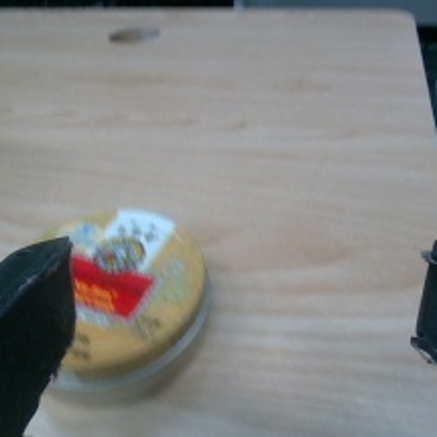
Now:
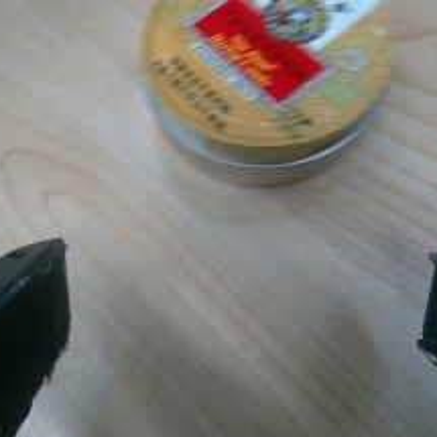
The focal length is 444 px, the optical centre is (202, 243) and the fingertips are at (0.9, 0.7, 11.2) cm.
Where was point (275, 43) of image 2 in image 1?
[110, 277]
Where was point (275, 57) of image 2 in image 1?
[114, 287]
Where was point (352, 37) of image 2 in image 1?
[167, 253]
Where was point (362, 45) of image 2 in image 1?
[177, 256]
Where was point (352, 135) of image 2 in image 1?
[199, 320]
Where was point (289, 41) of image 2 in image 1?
[120, 272]
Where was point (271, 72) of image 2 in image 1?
[114, 299]
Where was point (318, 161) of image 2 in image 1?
[185, 352]
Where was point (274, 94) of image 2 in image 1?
[122, 314]
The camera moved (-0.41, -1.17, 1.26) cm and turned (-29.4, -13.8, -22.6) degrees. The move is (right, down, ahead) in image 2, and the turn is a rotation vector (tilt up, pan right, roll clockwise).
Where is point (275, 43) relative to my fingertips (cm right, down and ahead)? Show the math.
Match in image 1: (110, 277)
Lens distortion: small
With the camera's turn undone = (110, 277) rotated by (29.4, 13.8, 22.6) degrees = (256, 22)
Parallax in y = 22 - 43 = -21 px
Pixels from centre = 22 - 243 = -221 px
Depth = (focal length * move down - pixels from centre * move ahead) / parallax = (444 * (-1.17) - (-221) * 1.26) / (-21) = (-519.48 - (-278.46)) / (-21) = -241.02 / (-21) = 11.5 cm
Right of the camera = (x - centre x) * depth / focal length = (275 - 202) * 11.5 / 444 = 1.9 cm
Down from the camera = (y - centre y) * depth / focal length = (43 - 243) * 11.5 / 444 = -5.2 cm
From the fingertips = (right, down, depth) - fingertips = (1.9, -5.2, 11.5) - (0.9, 0.7, 11.2) = (1.0, -5.9, 0.3) cm
Between the fingers? no
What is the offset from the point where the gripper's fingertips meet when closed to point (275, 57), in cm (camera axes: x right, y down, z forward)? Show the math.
Match in image 1: (114, 287)
Lens distortion: small
With the camera's turn undone = (114, 287) rotated by (29.4, 13.8, 22.6) degrees = (256, 35)
Parallax in y = 35 - 57 = -22 px
Pixels from centre = 35 - 243 = -208 px
Depth = (focal length * move down - pixels from centre * move ahead) / parallax = (444 * (-1.17) - (-208) * 1.26) / (-22) = (-519.48 - (-262.08)) / (-22) = -257.4 / (-22) = 11.7 cm
Right of the camera = (x - centre x) * depth / focal length = (275 - 202) * 11.7 / 444 = 1.9 cm
Down from the camera = (y - centre y) * depth / focal length = (57 - 243) * 11.7 / 444 = -4.9 cm
From the fingertips = (right, down, depth) - fingertips = (1.9, -4.9, 11.7) - (0.9, 0.7, 11.2) = (1.0, -5.6, 0.5) cm
Between the fingers? no
